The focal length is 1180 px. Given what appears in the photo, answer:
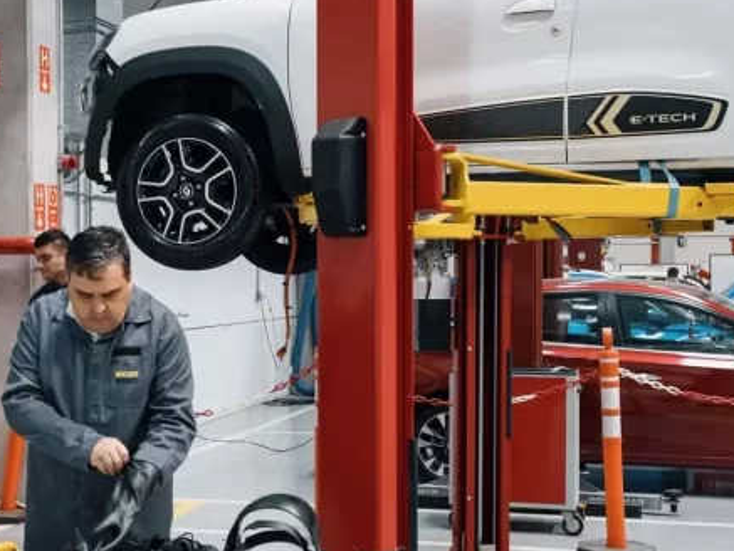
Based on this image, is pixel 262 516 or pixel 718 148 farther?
pixel 718 148

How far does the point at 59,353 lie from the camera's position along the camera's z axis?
3216 millimetres

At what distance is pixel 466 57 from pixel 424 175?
97 cm

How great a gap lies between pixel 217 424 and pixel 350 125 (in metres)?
8.27

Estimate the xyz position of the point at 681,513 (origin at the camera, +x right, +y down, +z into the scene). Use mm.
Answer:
(1889, 1440, 7295)

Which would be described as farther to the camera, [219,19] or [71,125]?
[71,125]

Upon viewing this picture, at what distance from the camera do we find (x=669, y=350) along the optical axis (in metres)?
7.63

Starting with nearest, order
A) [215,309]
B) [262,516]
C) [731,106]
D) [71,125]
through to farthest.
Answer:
1. [262,516]
2. [731,106]
3. [71,125]
4. [215,309]

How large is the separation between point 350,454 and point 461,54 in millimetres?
1643

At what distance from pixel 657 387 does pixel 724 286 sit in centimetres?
1052

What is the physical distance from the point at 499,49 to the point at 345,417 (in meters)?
1.56

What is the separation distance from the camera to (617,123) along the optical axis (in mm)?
4199

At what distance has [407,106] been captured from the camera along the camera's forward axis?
11.5 ft

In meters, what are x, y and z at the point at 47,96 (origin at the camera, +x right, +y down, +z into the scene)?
(-2.08, -1.16, 7.60)

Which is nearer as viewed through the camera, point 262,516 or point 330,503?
point 262,516

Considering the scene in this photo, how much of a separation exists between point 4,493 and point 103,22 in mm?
3578

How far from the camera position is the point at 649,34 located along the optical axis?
4.15 meters

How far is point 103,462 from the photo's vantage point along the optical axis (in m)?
2.99

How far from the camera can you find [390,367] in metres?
3.43

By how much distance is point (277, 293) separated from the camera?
1411cm

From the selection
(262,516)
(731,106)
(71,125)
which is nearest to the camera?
(262,516)

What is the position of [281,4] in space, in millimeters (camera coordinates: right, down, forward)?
(-337, -1055, 4636)

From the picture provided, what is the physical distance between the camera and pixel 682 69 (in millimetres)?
4122
